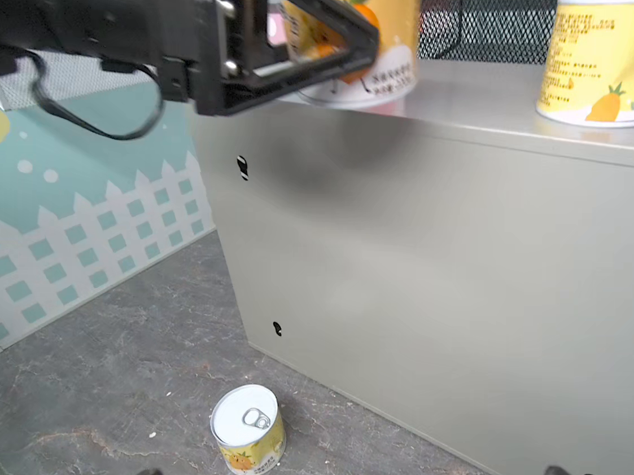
Euclidean distance the small round can at (246, 419) to the yellow tin at (619, 34):
44.1 cm
the yellow tin at (619, 34) vs the small round can at (246, 419) nearer:
the yellow tin
required jaw opening for the small round can at (246, 419):
7.2 cm
